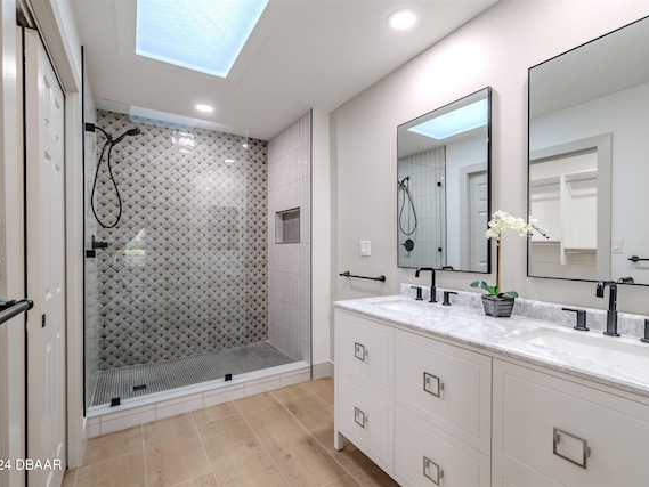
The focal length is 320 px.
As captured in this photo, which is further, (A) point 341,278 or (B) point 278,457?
(A) point 341,278

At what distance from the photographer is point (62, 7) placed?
1.40m

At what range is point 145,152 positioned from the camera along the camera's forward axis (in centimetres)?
278

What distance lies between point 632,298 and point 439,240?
0.94 metres

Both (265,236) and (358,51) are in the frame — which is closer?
(358,51)

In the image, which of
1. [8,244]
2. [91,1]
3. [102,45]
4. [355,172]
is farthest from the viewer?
[355,172]

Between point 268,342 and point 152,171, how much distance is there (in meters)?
2.19

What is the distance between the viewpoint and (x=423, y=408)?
1.35 meters

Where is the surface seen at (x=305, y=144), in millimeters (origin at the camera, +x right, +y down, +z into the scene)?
(-180, -943, 3064)

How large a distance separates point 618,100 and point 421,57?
1.18m

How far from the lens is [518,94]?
5.11ft

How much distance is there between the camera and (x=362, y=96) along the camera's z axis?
2.61 m

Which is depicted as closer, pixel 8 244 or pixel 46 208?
pixel 8 244

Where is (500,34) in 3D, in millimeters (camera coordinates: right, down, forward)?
(906, -1074, 1628)

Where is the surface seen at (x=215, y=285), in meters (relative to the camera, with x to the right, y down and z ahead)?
(-1.07, 0.41, 3.18)

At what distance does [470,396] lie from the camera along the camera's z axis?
115cm

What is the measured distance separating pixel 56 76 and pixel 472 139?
214cm

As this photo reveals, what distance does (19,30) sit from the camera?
1.21 meters

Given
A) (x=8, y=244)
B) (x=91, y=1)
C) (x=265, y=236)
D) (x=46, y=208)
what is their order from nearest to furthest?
(x=8, y=244) < (x=46, y=208) < (x=91, y=1) < (x=265, y=236)

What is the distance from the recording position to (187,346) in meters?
3.10

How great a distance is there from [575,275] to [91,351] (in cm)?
299

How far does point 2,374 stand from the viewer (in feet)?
2.49

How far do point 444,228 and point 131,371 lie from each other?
2803mm
